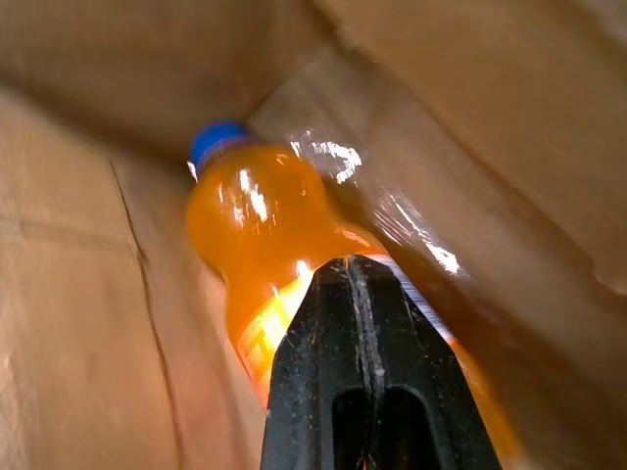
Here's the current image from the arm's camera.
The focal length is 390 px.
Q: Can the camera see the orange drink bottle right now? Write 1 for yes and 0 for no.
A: 1
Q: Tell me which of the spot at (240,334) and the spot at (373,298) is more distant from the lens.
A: the spot at (240,334)
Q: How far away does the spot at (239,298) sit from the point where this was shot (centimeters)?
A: about 11.3 cm
